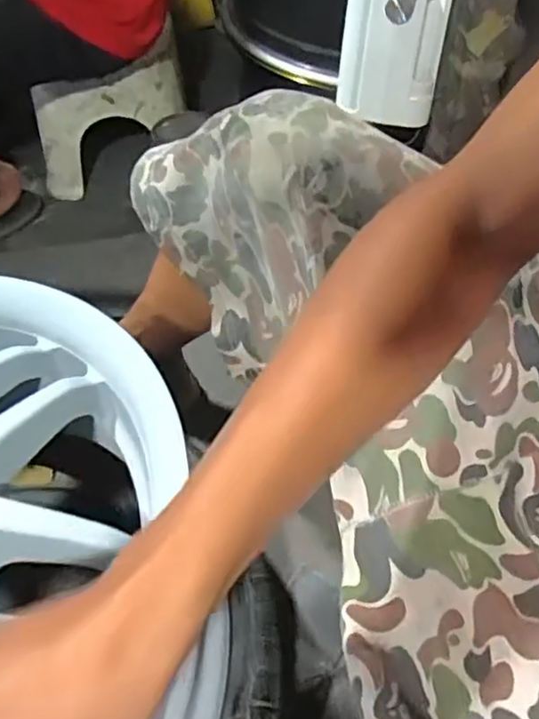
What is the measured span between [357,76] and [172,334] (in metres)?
0.319

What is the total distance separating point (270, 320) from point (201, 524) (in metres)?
0.259

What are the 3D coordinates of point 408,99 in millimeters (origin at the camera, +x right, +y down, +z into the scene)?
(138, -260, 624)

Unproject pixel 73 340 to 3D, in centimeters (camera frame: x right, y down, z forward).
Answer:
(-13.6, -1.6, 47.9)

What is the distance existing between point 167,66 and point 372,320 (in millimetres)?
825

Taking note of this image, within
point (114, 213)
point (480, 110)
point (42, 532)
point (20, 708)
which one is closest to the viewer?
point (20, 708)

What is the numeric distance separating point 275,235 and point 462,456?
187 millimetres

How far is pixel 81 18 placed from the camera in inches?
30.74

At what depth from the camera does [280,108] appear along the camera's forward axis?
0.429 m

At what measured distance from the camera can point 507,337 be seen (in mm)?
430

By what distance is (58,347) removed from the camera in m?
0.493

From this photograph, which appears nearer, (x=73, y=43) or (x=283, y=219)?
(x=283, y=219)

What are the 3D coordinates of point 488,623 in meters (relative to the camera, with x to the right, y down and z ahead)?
(0.119, 0.139, 0.374)

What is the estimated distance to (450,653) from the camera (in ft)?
1.191

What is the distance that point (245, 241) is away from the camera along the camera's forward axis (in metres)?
0.474

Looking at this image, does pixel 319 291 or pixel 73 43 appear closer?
pixel 319 291

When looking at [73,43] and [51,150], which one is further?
[51,150]

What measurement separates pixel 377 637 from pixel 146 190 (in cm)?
35.0

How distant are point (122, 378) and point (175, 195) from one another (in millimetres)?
147

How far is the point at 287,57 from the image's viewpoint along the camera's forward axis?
0.907 meters

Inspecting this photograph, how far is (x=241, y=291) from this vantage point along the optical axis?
1.722 feet

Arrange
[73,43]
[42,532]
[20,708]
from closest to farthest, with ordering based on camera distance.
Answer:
[20,708] < [42,532] < [73,43]

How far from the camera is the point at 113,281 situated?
963 millimetres
